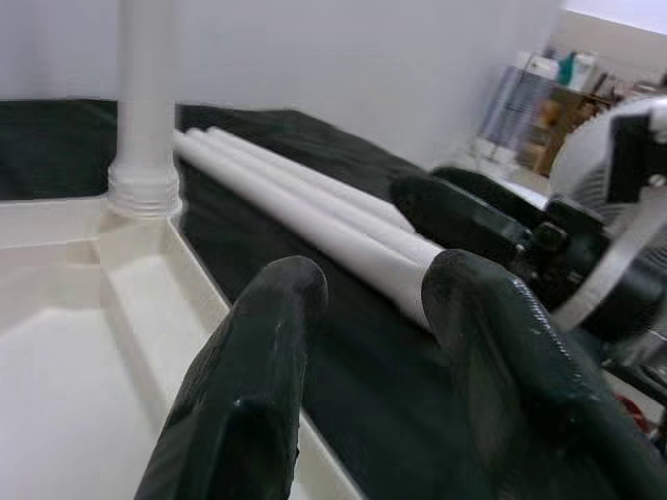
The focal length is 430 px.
How far away from the viewer does the fan located at (x=615, y=156) sit, in centimeters? Number only. -> 16.4
How far away does the loose legs located at (x=313, y=207) sit from the point where this was shot, in centimeters? Number only. -> 39.1
the depth at the spot at (x=285, y=338), in centimeters? Number only. -> 6.6
camera to the spot at (x=15, y=342) distance pls
Answer in centimeters. Number only. -> 22.4
How far away from the viewer does the spot at (x=131, y=403) sit, in centimeters? Number only. -> 20.8
Pick the farther one: the spot at (x=474, y=323) or the spot at (x=649, y=126). -> spot at (x=649, y=126)
Please compute the straight-line distance between the spot at (x=131, y=403) and the spot at (x=649, y=126). Answer in centimeters. Number only. -> 25.4
What's the length of the vector from the fan located at (x=615, y=156) to the loose legs located at (x=313, y=207), in centimeters? Number only. -> 26.2
